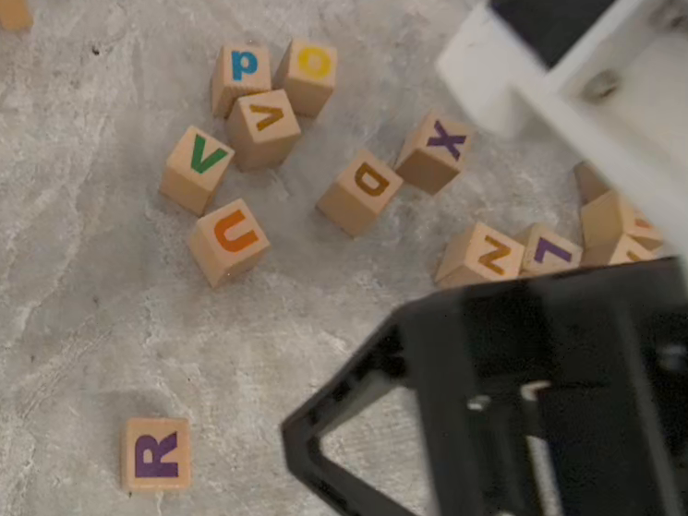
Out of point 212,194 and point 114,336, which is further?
point 212,194

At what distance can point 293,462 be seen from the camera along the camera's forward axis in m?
0.195

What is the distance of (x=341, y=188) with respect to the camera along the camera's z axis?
1.190ft

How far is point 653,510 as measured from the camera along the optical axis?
0.431ft

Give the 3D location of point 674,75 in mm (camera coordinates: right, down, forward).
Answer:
(71, -40, 175)

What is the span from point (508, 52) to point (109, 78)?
0.260m

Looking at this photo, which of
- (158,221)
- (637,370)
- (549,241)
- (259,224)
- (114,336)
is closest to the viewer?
(637,370)

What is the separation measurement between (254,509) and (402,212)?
190 mm

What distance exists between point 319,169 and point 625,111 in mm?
232

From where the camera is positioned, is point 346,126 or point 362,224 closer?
point 362,224

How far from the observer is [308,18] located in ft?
1.434

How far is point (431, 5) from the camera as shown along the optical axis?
484mm

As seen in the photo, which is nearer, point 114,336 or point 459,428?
point 459,428

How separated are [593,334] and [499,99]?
69mm

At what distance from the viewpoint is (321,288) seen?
36.8 cm

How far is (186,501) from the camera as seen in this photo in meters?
0.296

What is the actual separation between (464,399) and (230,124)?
27.4cm

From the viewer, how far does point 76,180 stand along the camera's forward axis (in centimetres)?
32.7

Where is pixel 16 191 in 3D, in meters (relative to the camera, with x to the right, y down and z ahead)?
(-0.180, -0.035, 0.310)

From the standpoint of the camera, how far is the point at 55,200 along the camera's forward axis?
0.318 m

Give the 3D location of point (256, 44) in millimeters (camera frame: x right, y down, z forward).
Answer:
(-59, -132, 412)

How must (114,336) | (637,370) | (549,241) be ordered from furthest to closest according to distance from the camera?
(549,241) → (114,336) → (637,370)

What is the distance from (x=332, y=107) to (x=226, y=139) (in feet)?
0.253
